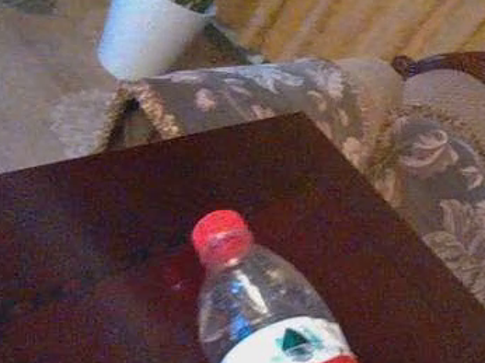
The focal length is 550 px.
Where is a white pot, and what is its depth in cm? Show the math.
Position in the image: (150, 30)
Opposite edges: (110, 4), (180, 52)
Apparent size = sqrt((180 - 110)**2 + (52 - 4)**2) = 85 px
Actual size ~ 26.1 cm
Distance from the camera = focal length * actual size / apparent size = 550 * 26.1 / 85 = 168.9 cm
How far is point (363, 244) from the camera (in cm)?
44.7
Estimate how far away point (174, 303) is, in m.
0.306
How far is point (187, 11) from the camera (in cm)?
172.7
